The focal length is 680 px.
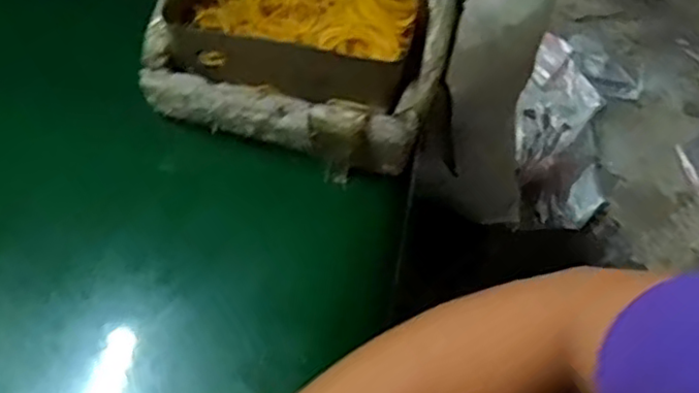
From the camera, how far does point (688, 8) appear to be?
1.423 m

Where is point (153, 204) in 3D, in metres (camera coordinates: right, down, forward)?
(-0.136, 0.006, 0.462)

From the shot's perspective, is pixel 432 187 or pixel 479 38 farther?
pixel 432 187

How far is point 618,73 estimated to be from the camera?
1343mm

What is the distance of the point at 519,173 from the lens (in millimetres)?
1226

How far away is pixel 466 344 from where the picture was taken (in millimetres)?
332

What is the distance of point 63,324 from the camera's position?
0.424 meters

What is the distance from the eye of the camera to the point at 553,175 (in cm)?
120.8

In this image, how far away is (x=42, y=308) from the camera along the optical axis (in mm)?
429

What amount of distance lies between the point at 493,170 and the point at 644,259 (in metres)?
0.294

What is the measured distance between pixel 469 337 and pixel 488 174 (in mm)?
872

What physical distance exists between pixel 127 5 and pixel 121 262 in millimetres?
221

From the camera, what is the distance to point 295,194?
471 mm

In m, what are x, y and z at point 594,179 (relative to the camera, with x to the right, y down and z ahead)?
(0.421, -0.029, 1.217)

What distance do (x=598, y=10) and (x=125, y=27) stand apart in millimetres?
1161

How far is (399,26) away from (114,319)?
27.6 cm

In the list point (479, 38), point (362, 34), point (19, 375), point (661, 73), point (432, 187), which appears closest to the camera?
point (19, 375)

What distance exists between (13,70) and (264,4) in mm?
210

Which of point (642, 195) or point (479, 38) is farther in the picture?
point (642, 195)

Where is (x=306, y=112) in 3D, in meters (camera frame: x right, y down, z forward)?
(-0.029, -0.055, 0.448)

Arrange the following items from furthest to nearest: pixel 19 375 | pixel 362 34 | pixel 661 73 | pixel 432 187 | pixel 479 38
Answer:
pixel 661 73 → pixel 432 187 → pixel 479 38 → pixel 362 34 → pixel 19 375

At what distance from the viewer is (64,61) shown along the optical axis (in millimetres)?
526

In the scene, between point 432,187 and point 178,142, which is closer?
point 178,142
